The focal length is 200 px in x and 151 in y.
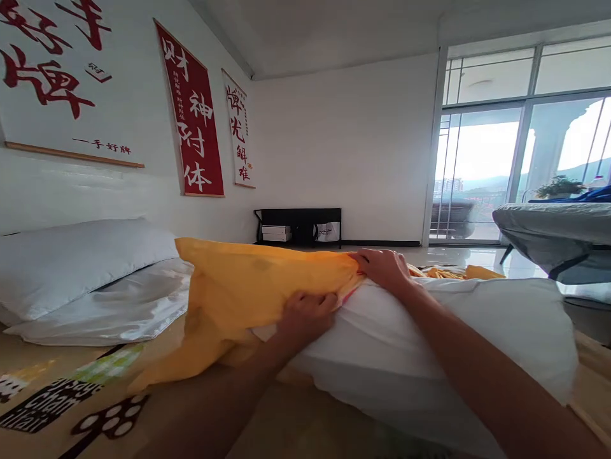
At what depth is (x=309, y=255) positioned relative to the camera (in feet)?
1.343

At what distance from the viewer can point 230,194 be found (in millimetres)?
2119

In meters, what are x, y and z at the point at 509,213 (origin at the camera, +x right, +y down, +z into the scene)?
(1.343, -0.144, 1.314)

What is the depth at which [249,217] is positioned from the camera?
8.198 ft

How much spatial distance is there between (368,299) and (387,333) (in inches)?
2.48

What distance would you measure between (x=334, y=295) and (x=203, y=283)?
266 mm

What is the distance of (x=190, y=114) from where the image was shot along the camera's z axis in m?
1.562

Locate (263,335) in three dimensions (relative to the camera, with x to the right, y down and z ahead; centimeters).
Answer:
(-7.4, 24.8, 34.8)

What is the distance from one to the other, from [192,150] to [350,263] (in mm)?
1861

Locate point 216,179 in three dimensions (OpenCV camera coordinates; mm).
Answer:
(-880, -663, 1948)

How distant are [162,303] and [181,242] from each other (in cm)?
43.0

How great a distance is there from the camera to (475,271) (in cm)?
70.4

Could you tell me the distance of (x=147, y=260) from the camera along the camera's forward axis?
87.8 cm

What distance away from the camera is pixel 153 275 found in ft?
2.610

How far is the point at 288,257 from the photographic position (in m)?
0.399

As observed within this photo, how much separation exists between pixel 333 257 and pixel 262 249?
151 mm

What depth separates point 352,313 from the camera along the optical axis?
0.320 metres

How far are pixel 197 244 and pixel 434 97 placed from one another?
314.0cm
